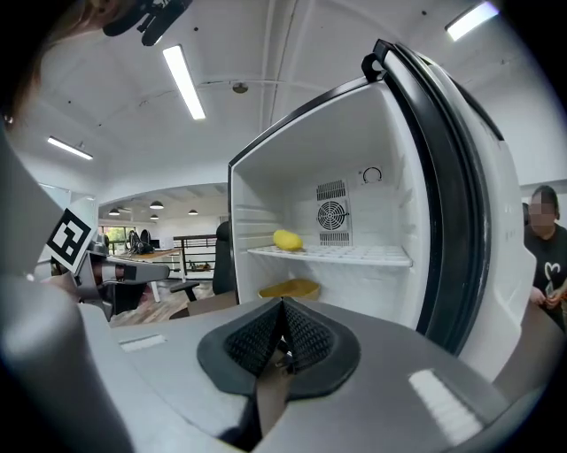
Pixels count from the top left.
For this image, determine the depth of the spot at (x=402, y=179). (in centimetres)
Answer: 14.6cm
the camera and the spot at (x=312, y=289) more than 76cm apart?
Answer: No
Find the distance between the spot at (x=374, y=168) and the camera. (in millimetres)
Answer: 290mm
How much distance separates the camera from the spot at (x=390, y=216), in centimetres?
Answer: 27.2cm
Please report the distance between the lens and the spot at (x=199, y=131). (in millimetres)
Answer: 2281mm
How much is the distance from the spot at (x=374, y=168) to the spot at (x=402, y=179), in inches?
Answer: 7.0in
